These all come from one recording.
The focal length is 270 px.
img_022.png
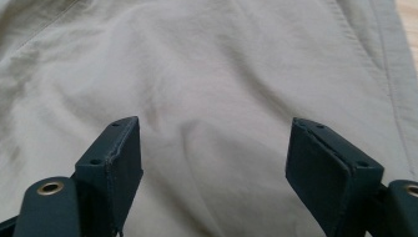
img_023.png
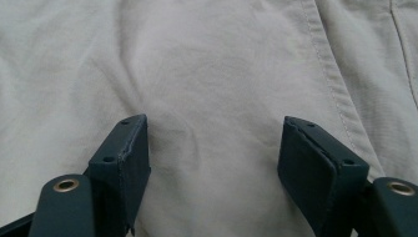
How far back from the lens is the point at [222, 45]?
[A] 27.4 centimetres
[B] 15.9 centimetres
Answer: B
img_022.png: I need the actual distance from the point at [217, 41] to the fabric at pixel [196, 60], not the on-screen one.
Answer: 2.6 centimetres
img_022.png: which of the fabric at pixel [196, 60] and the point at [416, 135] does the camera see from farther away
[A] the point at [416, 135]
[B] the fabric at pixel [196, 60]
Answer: B
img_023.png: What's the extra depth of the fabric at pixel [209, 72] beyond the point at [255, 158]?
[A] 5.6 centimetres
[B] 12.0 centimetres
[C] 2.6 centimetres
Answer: C
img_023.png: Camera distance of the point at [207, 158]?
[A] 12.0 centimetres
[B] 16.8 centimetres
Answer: A
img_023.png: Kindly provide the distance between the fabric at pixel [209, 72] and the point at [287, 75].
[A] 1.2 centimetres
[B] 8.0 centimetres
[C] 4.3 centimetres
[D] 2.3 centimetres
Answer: C
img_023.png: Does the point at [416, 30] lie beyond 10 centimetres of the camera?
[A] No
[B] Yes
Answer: B
